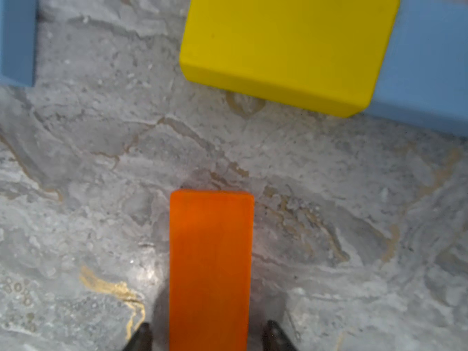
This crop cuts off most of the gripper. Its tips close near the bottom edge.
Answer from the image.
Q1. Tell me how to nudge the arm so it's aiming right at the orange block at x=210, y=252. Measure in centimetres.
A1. 0.1 to the left, then 4.1 up

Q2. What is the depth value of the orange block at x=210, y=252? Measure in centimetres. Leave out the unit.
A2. 7.6

